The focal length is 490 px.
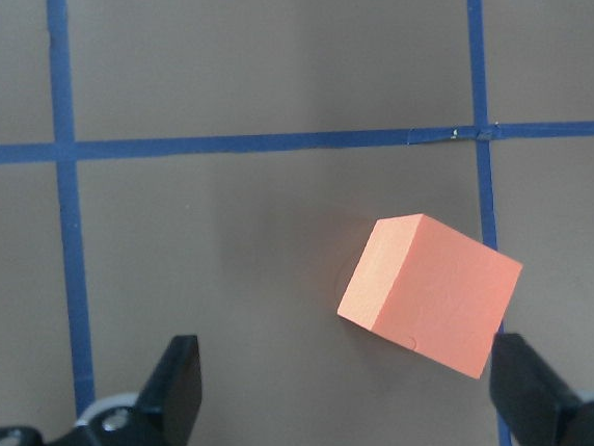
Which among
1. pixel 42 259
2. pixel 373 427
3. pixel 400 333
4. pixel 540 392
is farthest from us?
pixel 373 427

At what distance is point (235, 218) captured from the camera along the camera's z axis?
10.69 inches

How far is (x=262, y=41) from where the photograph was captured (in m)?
0.279

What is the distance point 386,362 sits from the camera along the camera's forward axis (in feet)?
0.930

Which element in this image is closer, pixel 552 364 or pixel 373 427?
pixel 373 427

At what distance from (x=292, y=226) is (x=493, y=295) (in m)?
0.113

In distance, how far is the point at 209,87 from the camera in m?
0.272

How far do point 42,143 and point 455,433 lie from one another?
28.5 cm

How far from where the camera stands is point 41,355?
0.821ft

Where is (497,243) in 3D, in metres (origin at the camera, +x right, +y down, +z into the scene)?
(0.126, 0.013, 0.301)

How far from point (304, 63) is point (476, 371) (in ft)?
0.623

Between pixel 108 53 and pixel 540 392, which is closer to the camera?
pixel 540 392

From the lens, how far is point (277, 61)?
0.280 meters

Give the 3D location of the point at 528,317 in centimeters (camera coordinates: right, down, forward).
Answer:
(14.6, 6.0, 30.2)

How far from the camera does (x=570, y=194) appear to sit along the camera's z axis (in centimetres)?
31.2

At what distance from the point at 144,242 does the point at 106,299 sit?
1.40 inches

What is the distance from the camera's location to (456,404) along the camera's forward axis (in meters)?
0.290

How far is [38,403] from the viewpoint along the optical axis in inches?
9.79

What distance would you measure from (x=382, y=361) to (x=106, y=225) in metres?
0.172

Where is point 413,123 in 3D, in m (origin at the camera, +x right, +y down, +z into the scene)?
(0.071, -0.061, 0.294)

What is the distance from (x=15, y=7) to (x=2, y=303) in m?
0.153

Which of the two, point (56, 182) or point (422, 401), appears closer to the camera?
point (56, 182)

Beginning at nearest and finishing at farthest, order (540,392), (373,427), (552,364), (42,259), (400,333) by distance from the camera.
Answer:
(540,392)
(400,333)
(42,259)
(373,427)
(552,364)
